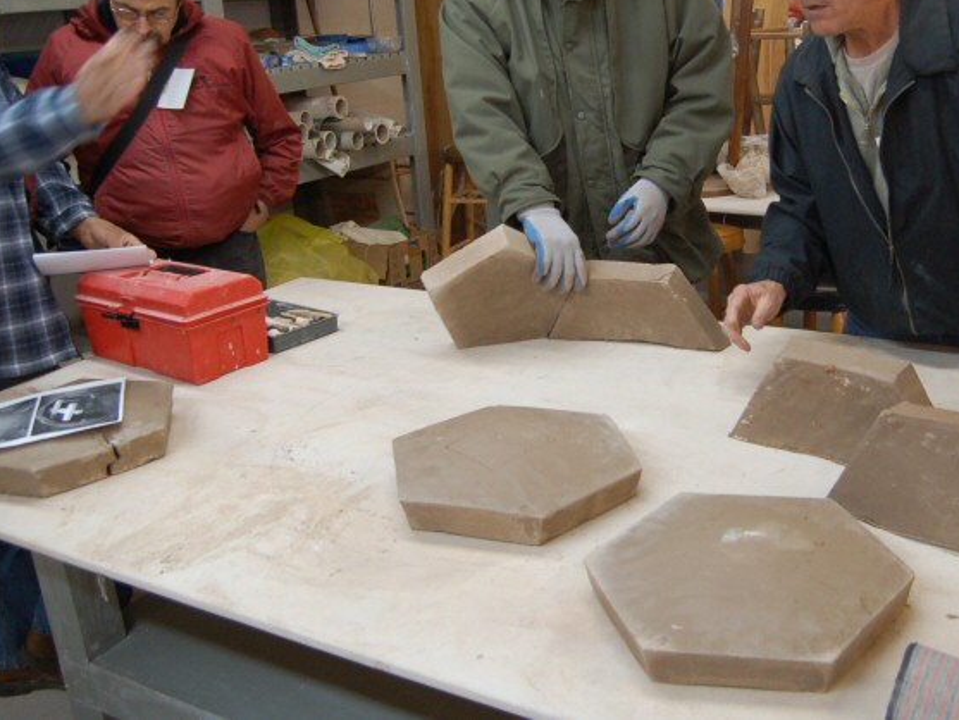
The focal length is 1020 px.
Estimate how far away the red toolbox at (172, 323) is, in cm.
185.8
